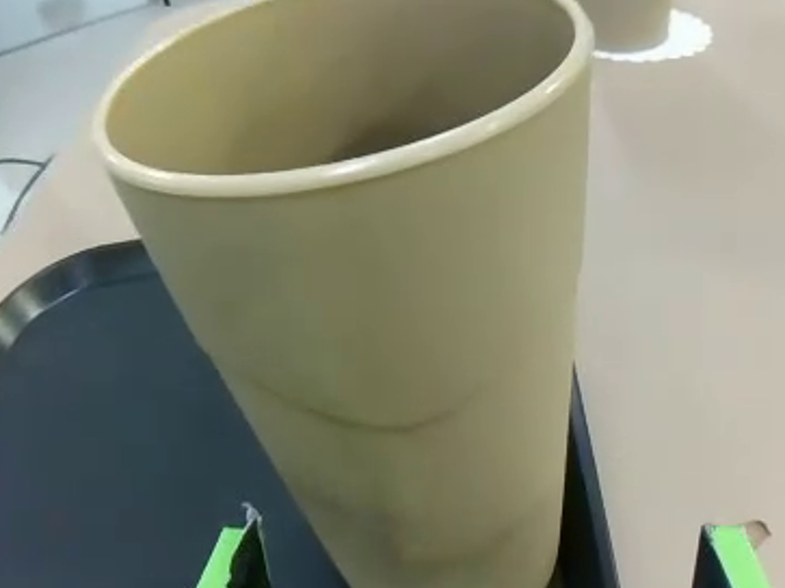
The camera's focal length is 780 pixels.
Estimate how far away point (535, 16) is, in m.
0.137
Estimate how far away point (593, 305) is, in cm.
30.7
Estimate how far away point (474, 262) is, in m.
0.110
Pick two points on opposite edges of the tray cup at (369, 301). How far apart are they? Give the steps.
Real span ≈ 7.1 cm
Opposite edges: (171, 293), (574, 311)
Span in the image = √((574 - 171)² + (311 - 293)²) = 403 px
